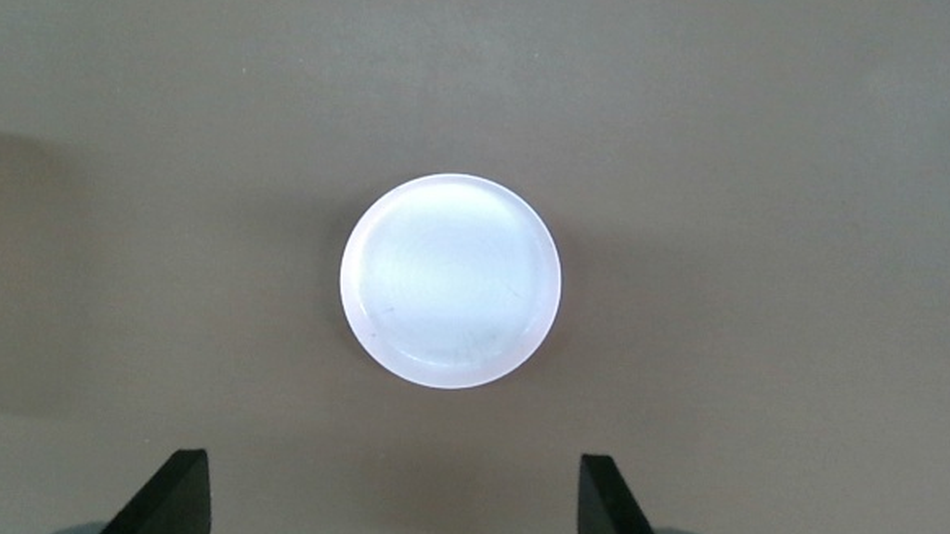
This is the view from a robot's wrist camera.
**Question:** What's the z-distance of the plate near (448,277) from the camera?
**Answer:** 543 mm.

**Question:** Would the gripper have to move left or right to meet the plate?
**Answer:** Right.

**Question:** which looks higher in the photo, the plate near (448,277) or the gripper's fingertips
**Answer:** The plate near (448,277).

